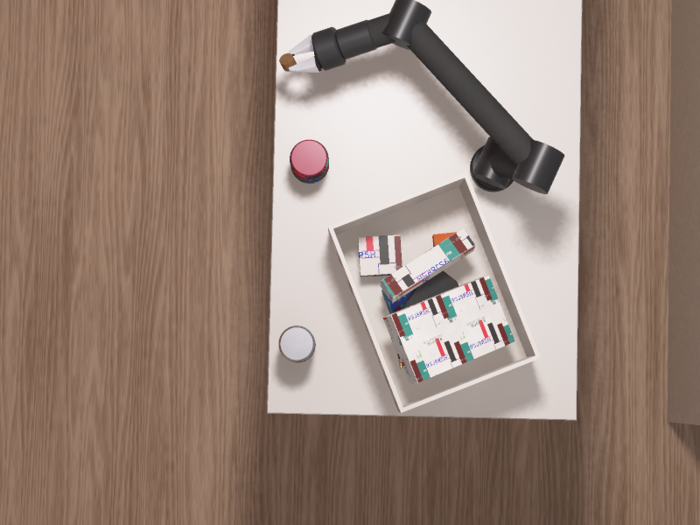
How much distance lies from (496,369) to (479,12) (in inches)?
29.93

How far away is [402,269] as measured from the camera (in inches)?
137.64

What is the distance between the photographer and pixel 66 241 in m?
4.363

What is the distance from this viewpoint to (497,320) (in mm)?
3518

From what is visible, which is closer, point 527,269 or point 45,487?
point 527,269

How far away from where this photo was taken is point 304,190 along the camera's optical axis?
3.644 meters

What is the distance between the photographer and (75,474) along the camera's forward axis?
432.1 cm

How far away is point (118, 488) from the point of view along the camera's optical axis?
4.319 metres

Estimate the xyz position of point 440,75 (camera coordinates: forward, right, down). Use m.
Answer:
(3.415, 0.179, -0.369)

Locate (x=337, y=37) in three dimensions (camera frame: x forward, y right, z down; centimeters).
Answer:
(345.5, -2.5, -45.0)

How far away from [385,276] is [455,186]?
237mm

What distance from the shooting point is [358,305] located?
3.507 metres

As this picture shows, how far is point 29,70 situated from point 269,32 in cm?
61.8

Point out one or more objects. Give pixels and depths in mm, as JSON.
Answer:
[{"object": "can", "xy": [297, 344], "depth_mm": 3510}]

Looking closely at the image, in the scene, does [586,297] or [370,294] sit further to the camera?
[586,297]

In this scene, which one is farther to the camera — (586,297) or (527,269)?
(586,297)

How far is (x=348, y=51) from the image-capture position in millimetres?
3457

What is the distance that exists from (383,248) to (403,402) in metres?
0.325
